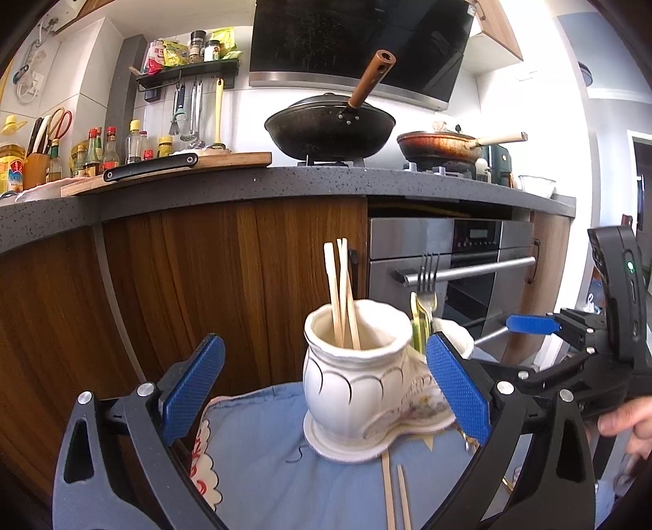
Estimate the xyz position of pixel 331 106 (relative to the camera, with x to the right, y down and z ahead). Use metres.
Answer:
(0.019, -0.352, 0.470)

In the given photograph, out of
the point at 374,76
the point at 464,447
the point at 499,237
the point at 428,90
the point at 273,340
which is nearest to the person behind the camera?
the point at 464,447

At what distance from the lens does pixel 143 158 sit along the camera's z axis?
1.945 ft

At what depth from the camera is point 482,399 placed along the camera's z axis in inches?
2.35

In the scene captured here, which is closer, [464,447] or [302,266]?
[464,447]

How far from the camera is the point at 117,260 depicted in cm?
31.7

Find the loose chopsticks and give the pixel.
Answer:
[389, 494]

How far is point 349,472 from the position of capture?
184 millimetres

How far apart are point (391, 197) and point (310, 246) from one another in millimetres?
208

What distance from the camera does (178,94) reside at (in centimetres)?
63.1

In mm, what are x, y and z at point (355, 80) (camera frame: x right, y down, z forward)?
(127, -729, 777)

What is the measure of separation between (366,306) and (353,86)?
37.27 inches

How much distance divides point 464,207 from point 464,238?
0.080 m

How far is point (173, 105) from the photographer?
2.194 feet

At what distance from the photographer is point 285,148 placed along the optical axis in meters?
0.600

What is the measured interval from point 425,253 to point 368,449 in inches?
14.87

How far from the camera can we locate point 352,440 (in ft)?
0.603

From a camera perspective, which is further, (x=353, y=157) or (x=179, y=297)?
(x=353, y=157)
